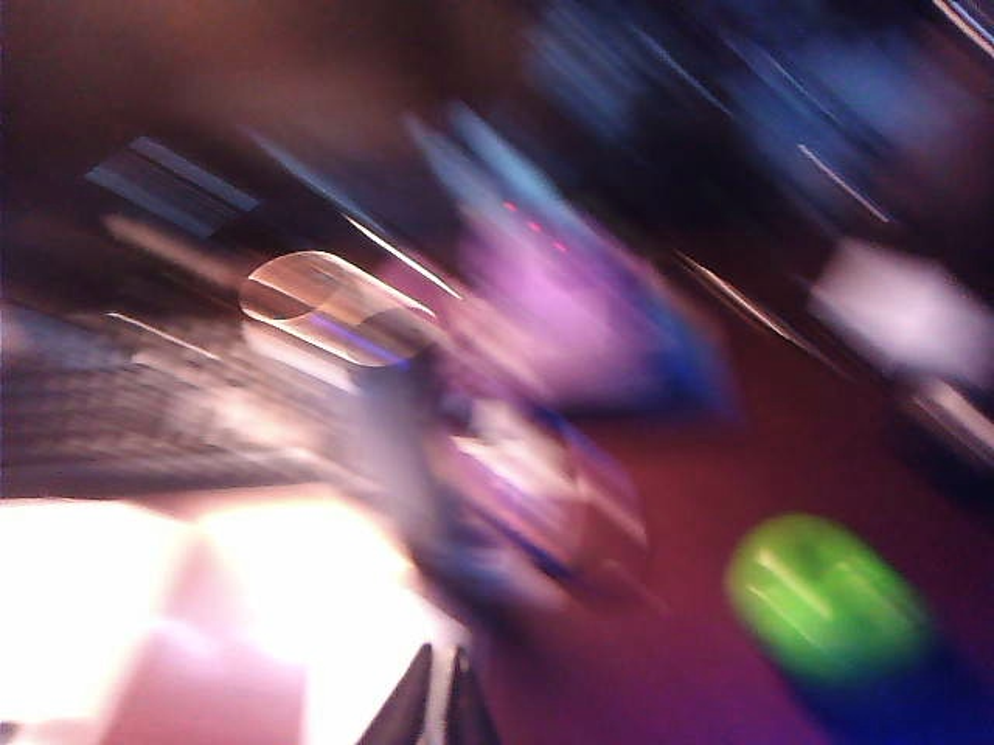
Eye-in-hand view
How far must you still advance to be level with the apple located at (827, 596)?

About 192 millimeters.

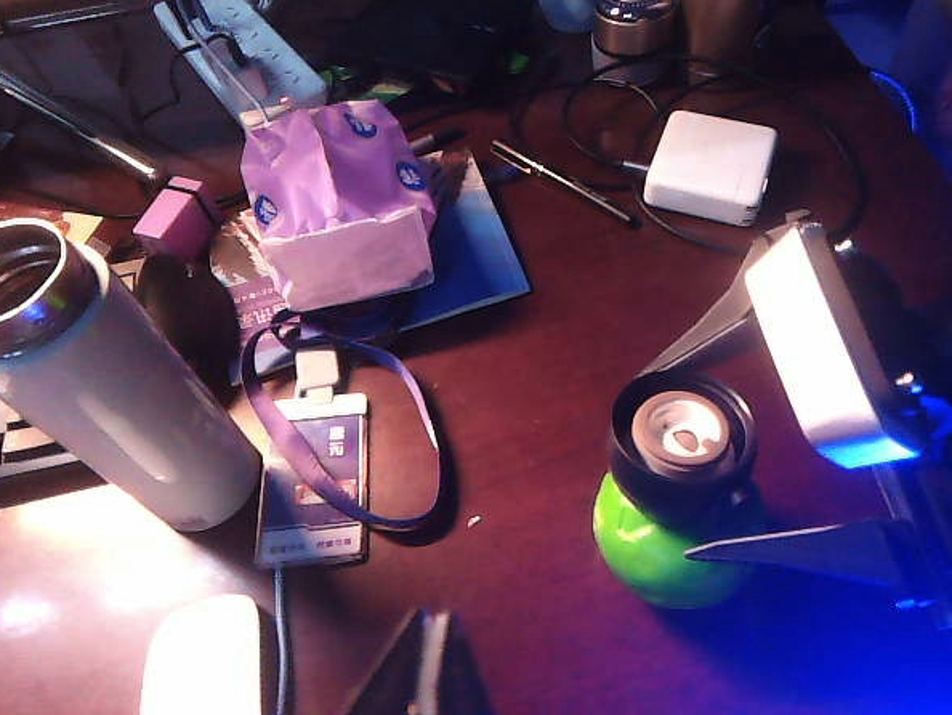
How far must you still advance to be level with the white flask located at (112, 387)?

About 195 millimeters.

